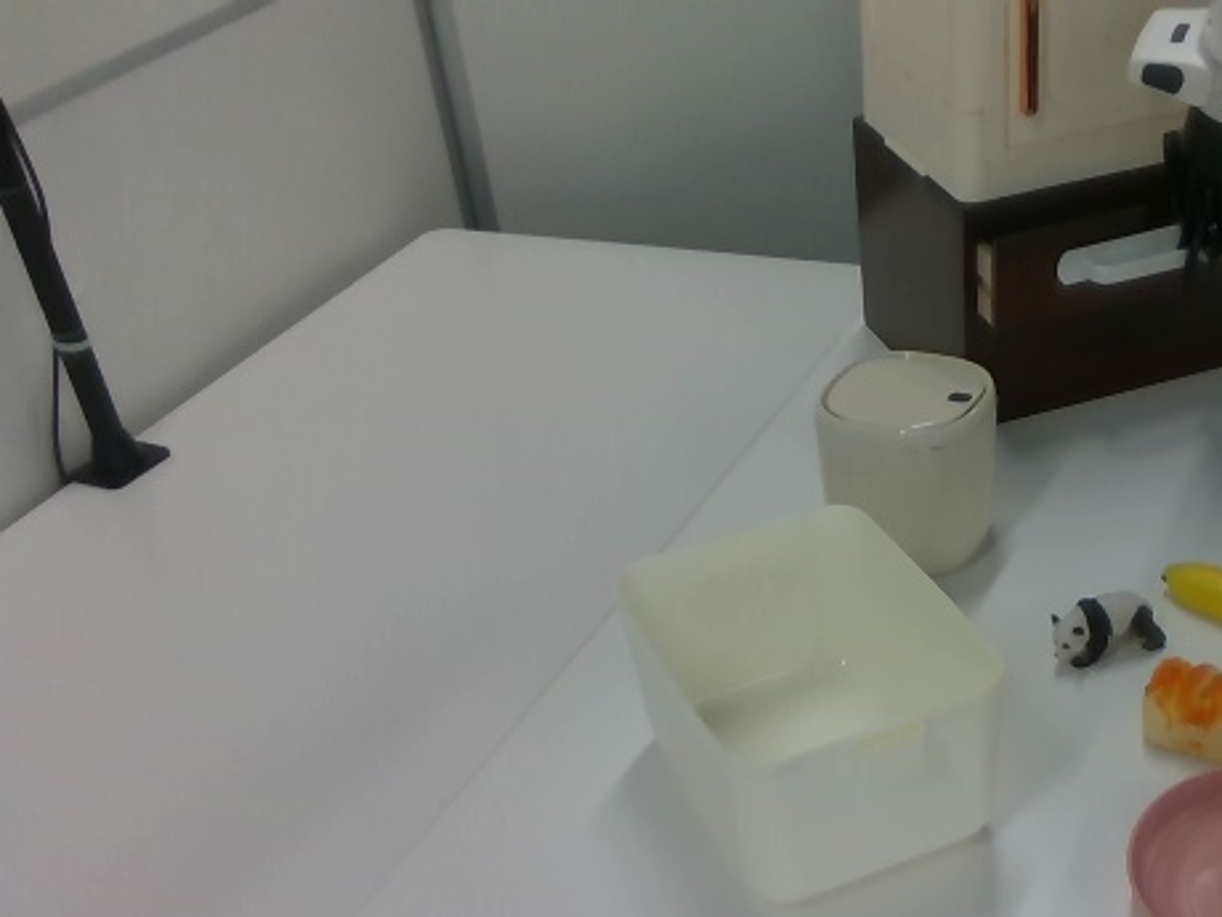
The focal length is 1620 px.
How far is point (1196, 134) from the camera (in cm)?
123.5
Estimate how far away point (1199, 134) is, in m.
1.233
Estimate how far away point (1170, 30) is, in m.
1.204
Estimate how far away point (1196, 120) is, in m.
1.229
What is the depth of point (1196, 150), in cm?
124.4
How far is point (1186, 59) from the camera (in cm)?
118.1
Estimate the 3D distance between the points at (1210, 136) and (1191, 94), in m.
0.040
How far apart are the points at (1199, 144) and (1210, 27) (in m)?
0.097
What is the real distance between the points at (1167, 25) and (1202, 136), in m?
0.085
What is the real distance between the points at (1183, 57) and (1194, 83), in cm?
2.0
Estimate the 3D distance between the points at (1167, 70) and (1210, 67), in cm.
3.3
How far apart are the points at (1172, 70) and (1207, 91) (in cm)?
3.0
